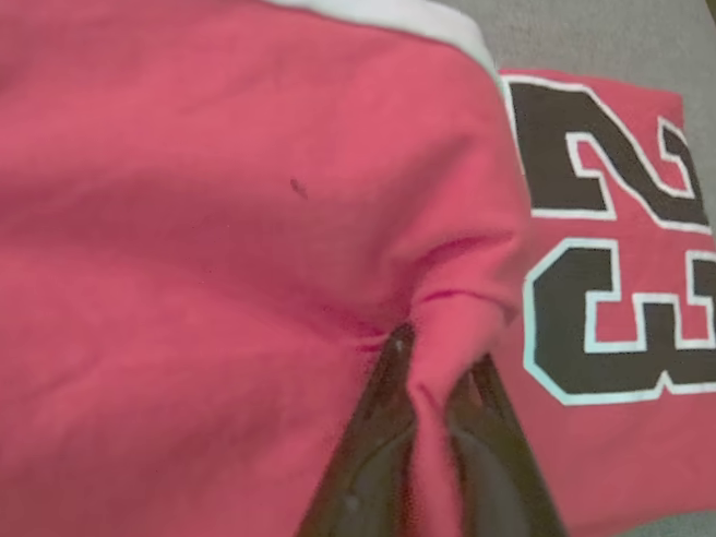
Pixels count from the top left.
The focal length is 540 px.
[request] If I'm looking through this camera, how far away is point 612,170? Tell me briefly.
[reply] Depth: 5.8 in.
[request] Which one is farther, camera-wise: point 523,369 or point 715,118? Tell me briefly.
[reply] Looks like point 715,118.
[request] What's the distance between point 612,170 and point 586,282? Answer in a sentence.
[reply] It's about 1.4 in.
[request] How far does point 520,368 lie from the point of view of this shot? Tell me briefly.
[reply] Depth: 5.0 in.
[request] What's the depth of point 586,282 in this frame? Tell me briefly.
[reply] 5.3 in, roughly.
